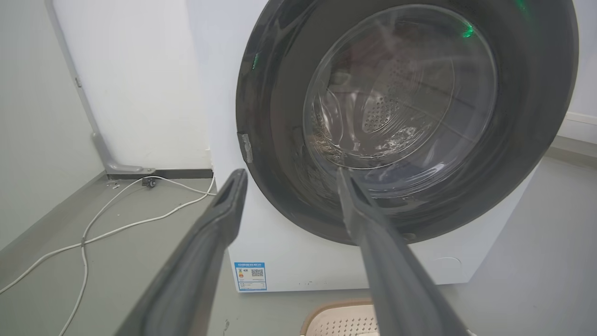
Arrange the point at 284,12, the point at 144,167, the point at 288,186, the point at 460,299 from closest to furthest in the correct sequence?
the point at 284,12
the point at 288,186
the point at 460,299
the point at 144,167

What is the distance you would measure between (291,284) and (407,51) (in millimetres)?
563

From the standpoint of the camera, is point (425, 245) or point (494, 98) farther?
point (425, 245)

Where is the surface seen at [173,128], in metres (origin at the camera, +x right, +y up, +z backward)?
(-0.549, 0.146, -1.010)

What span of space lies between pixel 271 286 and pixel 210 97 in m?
0.48

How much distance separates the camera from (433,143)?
1.409ft

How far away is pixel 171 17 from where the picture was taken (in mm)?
781

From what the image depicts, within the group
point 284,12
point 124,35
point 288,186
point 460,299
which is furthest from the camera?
point 124,35

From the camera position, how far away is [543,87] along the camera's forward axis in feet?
1.04

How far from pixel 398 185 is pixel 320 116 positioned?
0.675 ft

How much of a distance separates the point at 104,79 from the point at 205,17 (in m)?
0.88

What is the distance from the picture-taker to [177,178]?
113.2cm

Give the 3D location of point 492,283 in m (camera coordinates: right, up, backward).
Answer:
(0.547, -0.343, -0.616)

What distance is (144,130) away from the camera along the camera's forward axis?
3.289 feet

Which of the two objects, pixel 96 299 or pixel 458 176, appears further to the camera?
pixel 96 299

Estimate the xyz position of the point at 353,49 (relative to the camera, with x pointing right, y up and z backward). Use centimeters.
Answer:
(8.4, 16.7, -34.1)

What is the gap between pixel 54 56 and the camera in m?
0.77

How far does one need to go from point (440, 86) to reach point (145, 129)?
3.619 feet

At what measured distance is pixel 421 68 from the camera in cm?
37.0

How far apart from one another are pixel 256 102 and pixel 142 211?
88.0 cm

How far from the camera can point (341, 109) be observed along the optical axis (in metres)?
0.40

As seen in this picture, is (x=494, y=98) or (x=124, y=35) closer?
(x=494, y=98)

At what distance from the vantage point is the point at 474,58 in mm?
334
